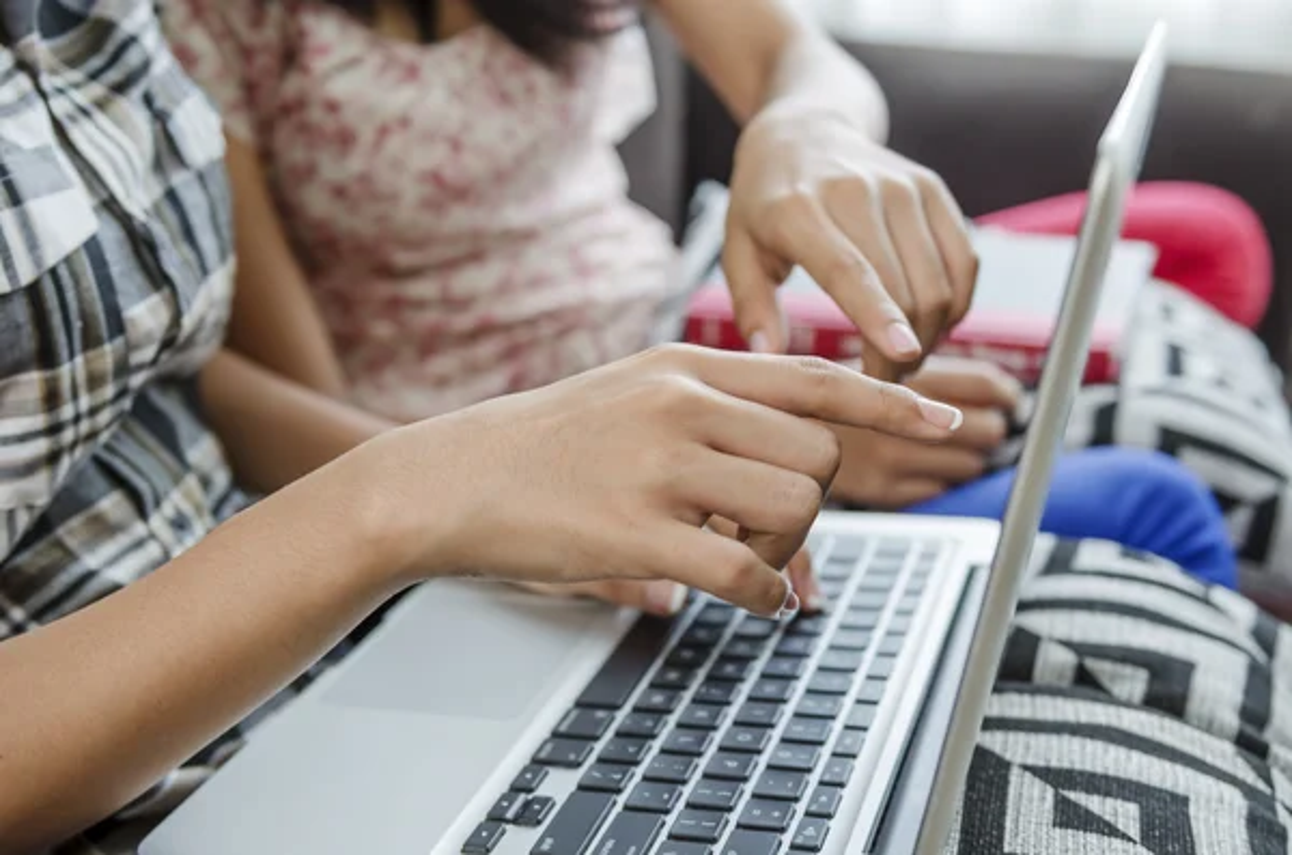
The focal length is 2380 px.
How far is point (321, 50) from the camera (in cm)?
94.1
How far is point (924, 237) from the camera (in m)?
0.720
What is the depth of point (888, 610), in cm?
75.8
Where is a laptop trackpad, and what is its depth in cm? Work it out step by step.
Location: (468, 653)
Edges: (328, 692), (604, 617)
Size in pixels = √((604 - 328)² + (692 - 617)²) = 286 px
Physical size ≈ 9.0 cm
Distance from the camera = focal length × physical size / size in pixels = 2380 × 9.0 / 286 = 74.9 cm
